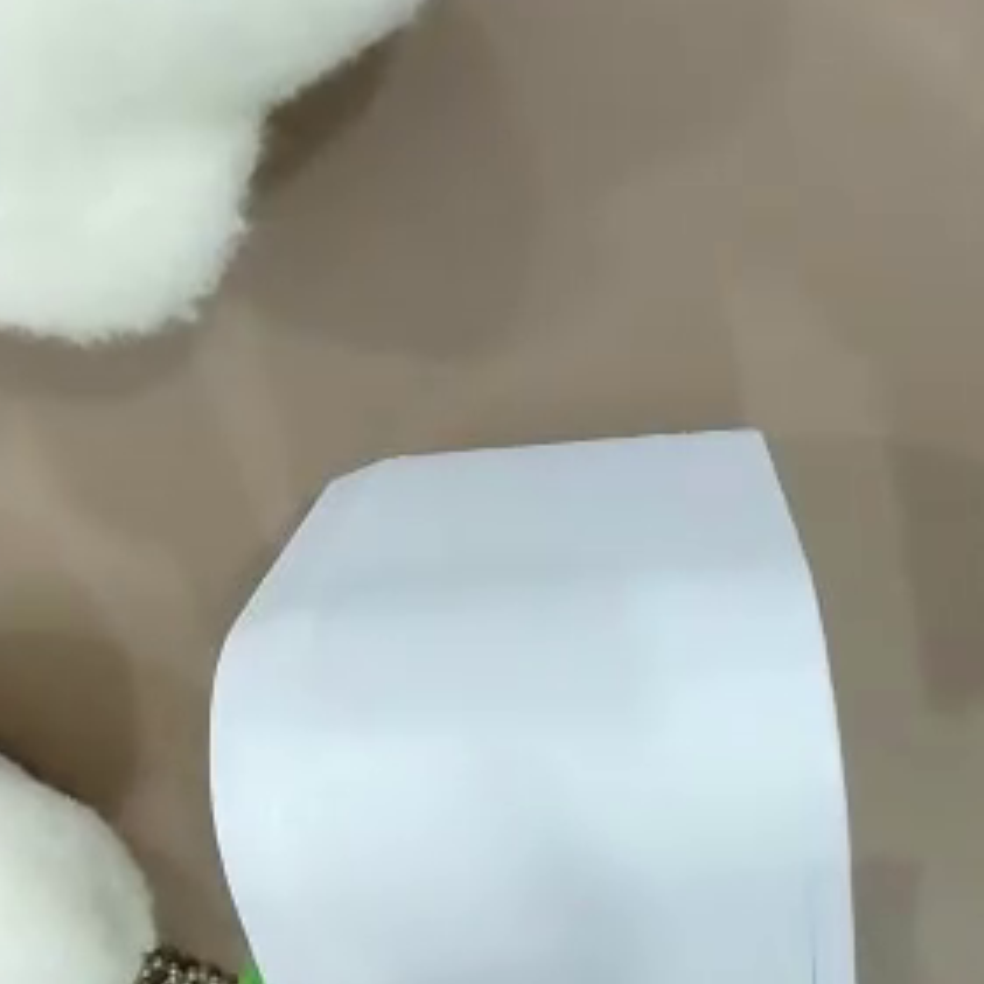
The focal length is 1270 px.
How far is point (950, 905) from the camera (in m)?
0.174
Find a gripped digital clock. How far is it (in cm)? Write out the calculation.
Position in the image: (548, 933)
Edge pixels: (249, 945), (853, 895)
Size in pixels = sqrt((853 - 249)^2 + (945 - 895)^2) = 606 px
Actual size ≈ 4.6 cm
Distance from the camera = focal length * actual size / size in pixels = 1270 * 4.6 / 606 = 9.6 cm
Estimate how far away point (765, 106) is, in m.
0.133
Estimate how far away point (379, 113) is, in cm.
13.3
